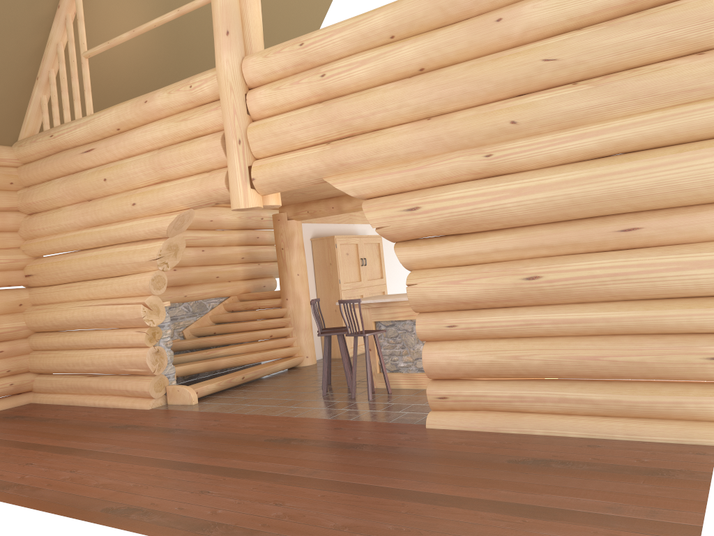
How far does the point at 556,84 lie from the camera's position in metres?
5.72

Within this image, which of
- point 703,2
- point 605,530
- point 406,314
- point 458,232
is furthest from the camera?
point 406,314

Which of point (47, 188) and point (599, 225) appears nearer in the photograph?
point (599, 225)

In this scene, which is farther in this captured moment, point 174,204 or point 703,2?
point 174,204

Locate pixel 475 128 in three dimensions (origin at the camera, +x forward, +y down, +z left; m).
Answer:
(6.01, -1.36, -1.15)

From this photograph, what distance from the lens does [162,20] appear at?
865 cm

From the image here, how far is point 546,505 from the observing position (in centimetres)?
413

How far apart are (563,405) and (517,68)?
3.15m

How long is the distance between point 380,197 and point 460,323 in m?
1.68

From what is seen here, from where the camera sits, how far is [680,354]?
511cm

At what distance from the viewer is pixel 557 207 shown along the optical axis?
5.61m

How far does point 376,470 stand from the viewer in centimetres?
521

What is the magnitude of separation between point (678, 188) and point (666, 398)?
1.75 meters

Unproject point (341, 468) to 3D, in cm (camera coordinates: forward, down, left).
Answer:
(534, 173, 14)

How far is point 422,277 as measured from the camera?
21.0 feet

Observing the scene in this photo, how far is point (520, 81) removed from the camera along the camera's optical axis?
5797 mm

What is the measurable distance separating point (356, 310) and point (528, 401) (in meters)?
6.89

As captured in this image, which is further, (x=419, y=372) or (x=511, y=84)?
(x=419, y=372)

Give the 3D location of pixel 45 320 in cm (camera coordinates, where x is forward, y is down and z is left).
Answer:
(1011, 86, 509)

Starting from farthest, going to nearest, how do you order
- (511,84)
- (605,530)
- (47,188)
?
1. (47,188)
2. (511,84)
3. (605,530)

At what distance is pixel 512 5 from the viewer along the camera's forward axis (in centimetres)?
590

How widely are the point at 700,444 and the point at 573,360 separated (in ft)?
3.84

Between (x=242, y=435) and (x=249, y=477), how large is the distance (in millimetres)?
1527
